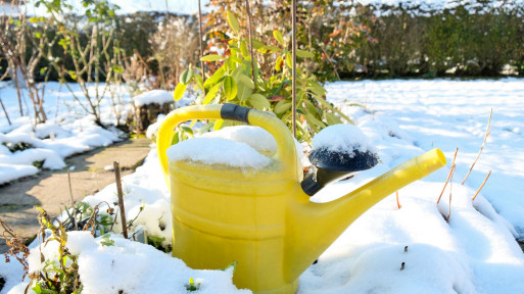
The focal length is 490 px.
Question: Among the watering can spout near (345, 210) and the watering can sprinkler head near (335, 166), which one is larger lengthwise?
Answer: The watering can spout.

